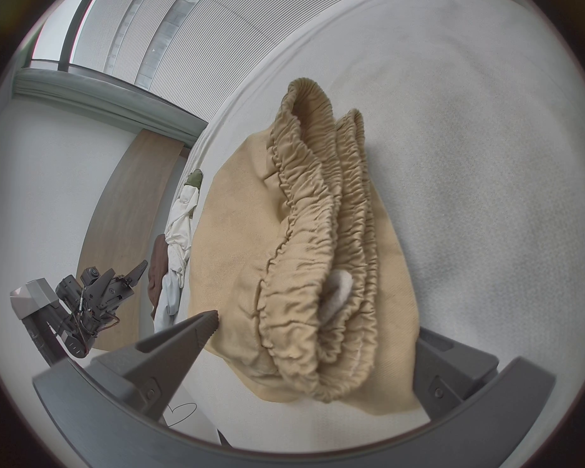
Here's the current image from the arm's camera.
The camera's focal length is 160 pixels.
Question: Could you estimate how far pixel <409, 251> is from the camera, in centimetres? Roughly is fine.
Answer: 7 cm

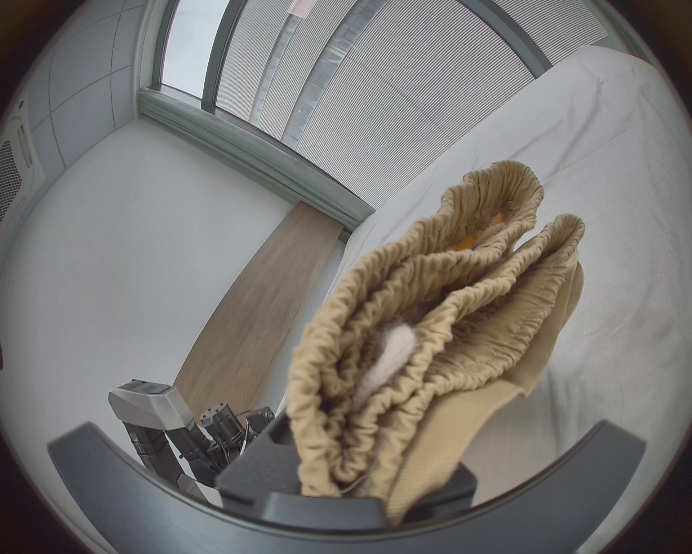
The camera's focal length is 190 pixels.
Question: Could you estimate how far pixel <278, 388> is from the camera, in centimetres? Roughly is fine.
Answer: 81 cm

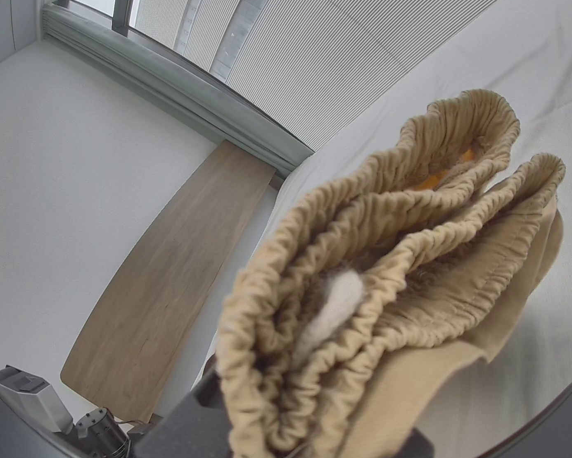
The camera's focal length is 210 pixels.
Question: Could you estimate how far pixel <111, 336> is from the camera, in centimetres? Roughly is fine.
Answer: 65 cm

